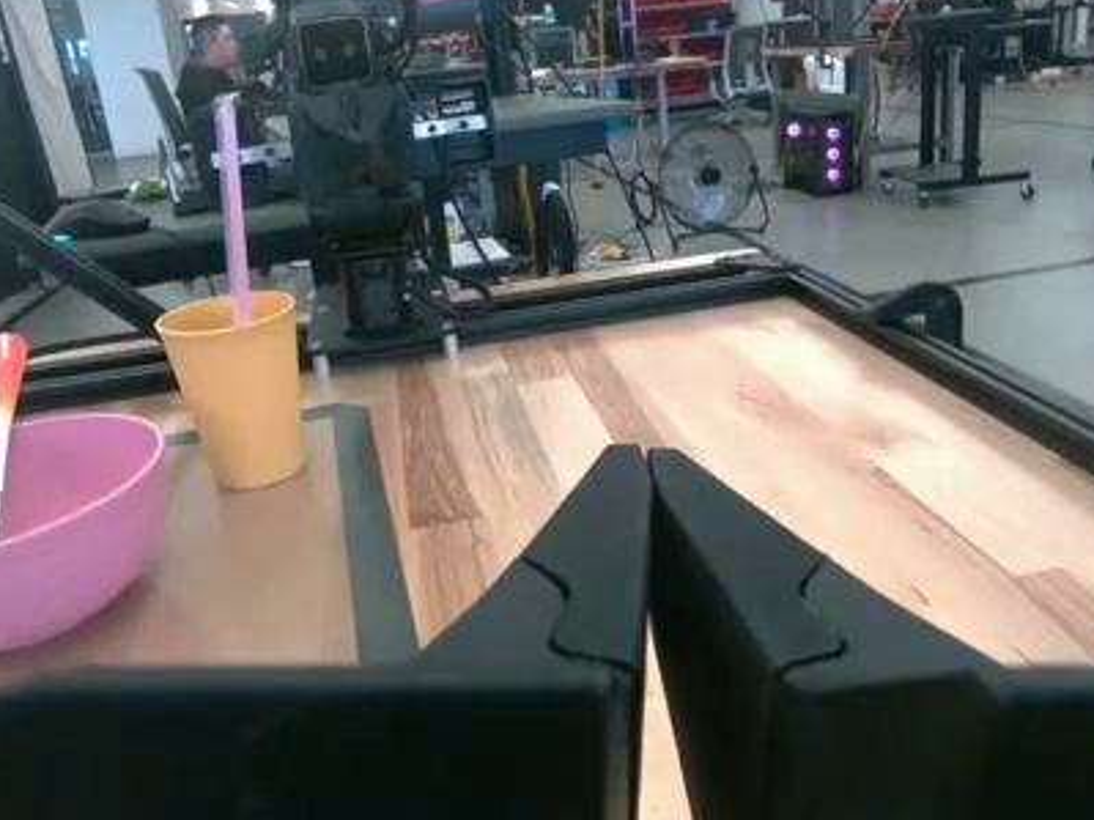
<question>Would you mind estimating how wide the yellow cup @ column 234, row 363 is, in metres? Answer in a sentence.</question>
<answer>For the yellow cup @ column 234, row 363, the width is 0.06 m.</answer>
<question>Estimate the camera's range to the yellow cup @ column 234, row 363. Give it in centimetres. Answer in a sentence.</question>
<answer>The distance from the camera to the yellow cup @ column 234, row 363 is 50 cm.</answer>
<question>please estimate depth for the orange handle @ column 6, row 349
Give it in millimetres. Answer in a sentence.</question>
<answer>The distance from the camera to the orange handle @ column 6, row 349 is 486 mm.</answer>
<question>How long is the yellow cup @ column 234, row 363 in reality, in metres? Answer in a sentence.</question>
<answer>Measured end to end, the yellow cup @ column 234, row 363 is approximately 0.12 m.</answer>
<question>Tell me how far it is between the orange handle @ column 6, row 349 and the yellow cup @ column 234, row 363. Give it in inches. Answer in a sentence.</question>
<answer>The 3D distance between the orange handle @ column 6, row 349 and the yellow cup @ column 234, row 363 comes to 5 in.</answer>
